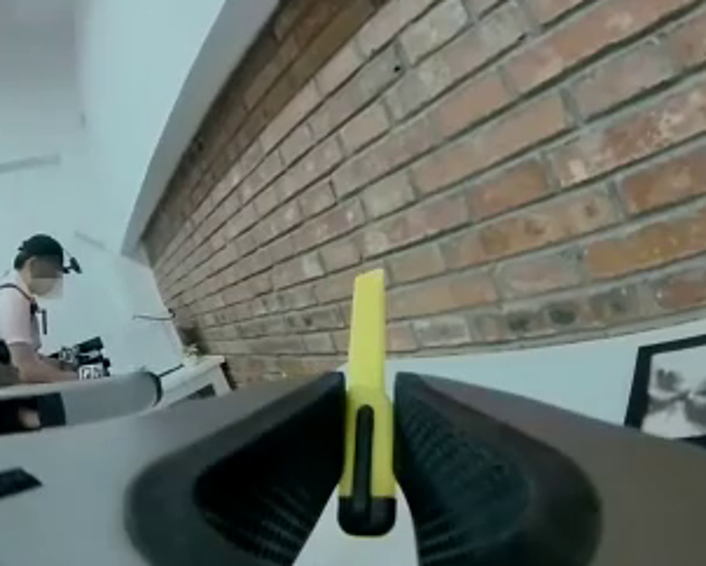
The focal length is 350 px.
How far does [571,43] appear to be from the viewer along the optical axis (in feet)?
0.91

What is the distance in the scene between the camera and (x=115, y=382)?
20.8 cm

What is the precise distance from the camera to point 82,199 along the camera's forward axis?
1.85m

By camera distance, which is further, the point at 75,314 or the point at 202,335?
the point at 75,314

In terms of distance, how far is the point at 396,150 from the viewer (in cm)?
49.4

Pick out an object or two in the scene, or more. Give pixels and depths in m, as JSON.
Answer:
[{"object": "knife", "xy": [365, 363], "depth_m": 0.124}]

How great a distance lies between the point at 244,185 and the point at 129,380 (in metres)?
0.72

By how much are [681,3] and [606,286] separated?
31.5 cm

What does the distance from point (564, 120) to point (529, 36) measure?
0.352 feet

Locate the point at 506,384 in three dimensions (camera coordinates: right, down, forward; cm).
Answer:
(17.9, 12.6, 40.3)

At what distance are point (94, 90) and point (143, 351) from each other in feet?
4.45

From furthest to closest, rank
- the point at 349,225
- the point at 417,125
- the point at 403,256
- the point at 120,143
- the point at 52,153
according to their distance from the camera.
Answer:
the point at 52,153 > the point at 120,143 > the point at 349,225 > the point at 403,256 > the point at 417,125

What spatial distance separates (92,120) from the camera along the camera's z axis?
1.64 meters

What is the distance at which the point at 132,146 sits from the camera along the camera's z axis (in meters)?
1.07

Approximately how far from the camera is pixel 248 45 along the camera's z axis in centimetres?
61.1

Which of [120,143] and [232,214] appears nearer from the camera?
[232,214]

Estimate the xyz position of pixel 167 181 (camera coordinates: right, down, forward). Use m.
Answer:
(-0.681, -0.345, 1.170)

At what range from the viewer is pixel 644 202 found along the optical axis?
0.29 m
